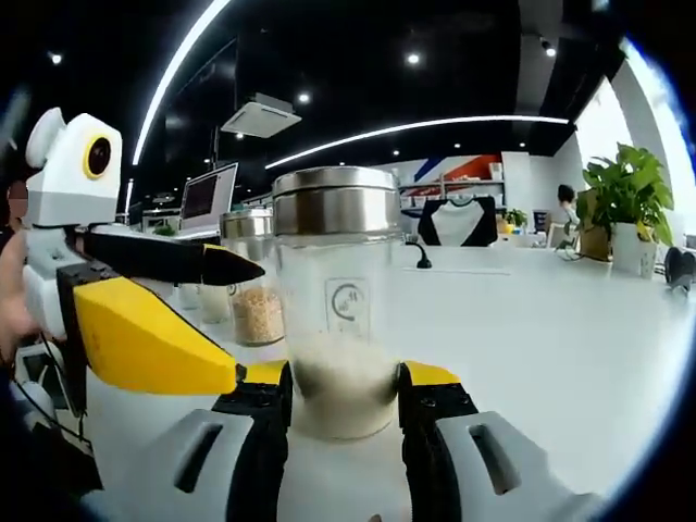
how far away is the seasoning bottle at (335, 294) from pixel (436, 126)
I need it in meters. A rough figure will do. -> 5.07 m
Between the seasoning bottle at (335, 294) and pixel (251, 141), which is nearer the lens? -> the seasoning bottle at (335, 294)
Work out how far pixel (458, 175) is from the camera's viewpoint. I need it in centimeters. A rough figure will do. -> 449 cm
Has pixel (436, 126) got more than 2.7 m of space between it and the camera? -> yep
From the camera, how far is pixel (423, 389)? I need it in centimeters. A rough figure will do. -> 8 cm
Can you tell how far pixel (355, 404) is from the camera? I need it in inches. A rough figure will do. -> 3 in
